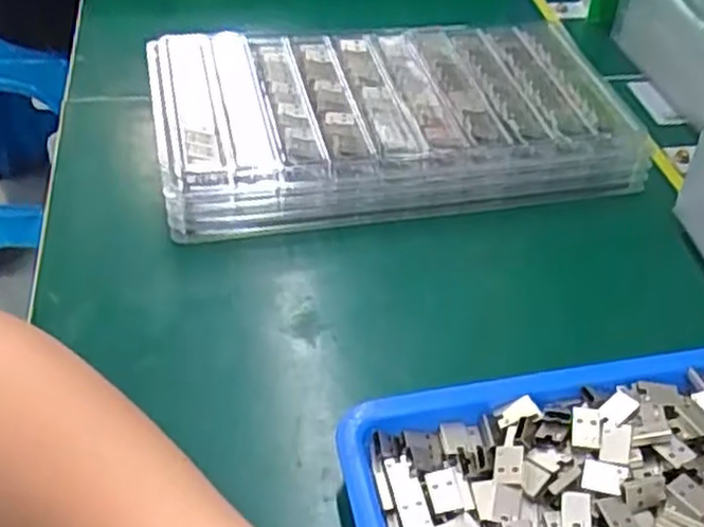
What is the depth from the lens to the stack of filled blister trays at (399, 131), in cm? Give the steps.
Edge pixels: (158, 169), (634, 116)
Real span across the view ≈ 31.7 cm
Apparent span = sqrt((634 - 158)^2 + (169 - 116)^2) = 479 px
Focal length ≈ 780 px
Depth = focal length * real span / apparent span = 780 * 31.7 / 479 = 51.6 cm
